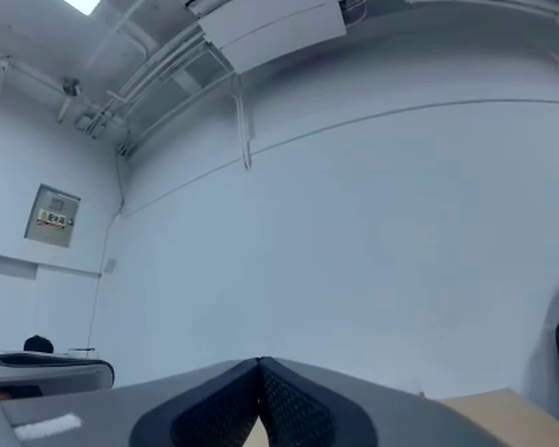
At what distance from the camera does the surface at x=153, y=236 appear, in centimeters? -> About 139.7 centimeters.
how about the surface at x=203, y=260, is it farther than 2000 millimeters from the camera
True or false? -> False.
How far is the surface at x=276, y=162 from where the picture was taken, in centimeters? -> I'd estimate 113.6 centimeters.
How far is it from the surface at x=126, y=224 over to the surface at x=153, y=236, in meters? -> It's about 0.558 meters.
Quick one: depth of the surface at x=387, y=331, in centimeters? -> About 64.2 centimeters.
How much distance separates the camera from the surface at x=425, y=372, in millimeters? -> About 524 millimeters from the camera.
